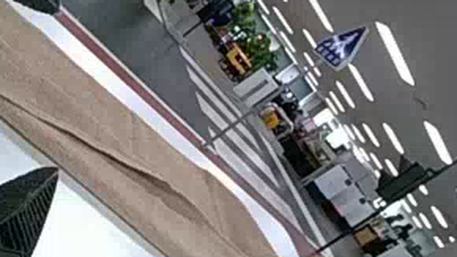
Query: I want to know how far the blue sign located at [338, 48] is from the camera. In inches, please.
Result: 129.9
